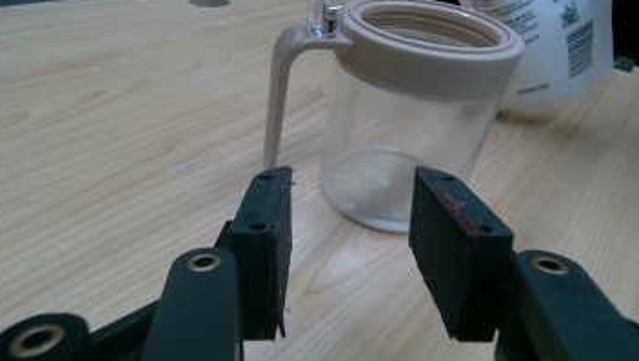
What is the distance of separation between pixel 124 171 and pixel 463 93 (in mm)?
179

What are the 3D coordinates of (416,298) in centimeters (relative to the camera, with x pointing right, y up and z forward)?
(4.2, -5.1, 17.0)

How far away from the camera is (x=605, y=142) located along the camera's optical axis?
297 mm

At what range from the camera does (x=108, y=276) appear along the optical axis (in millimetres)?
163

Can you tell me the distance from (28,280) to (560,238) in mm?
251

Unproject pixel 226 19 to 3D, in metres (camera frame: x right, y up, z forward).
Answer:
(-0.104, 0.179, 0.433)

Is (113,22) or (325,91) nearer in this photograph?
(325,91)

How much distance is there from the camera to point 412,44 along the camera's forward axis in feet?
0.468

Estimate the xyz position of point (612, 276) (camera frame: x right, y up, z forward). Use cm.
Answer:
(14.1, -4.6, 19.1)

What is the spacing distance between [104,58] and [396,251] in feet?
0.953

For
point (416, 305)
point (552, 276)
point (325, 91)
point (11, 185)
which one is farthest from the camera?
point (325, 91)

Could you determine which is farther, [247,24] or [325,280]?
[247,24]

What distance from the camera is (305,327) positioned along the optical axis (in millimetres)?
154

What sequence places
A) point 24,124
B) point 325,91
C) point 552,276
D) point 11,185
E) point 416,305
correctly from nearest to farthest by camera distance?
point 552,276 → point 416,305 → point 11,185 → point 24,124 → point 325,91

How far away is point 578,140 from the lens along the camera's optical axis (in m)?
0.294

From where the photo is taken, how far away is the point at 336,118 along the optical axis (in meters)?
0.186

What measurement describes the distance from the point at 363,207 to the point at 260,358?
0.280 feet

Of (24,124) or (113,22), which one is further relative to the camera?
(113,22)

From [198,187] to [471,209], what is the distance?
0.533ft

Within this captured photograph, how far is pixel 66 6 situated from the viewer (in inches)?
16.40

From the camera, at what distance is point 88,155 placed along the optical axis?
0.224m

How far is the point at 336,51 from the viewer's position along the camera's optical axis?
16.5cm

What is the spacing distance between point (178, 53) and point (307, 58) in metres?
0.116
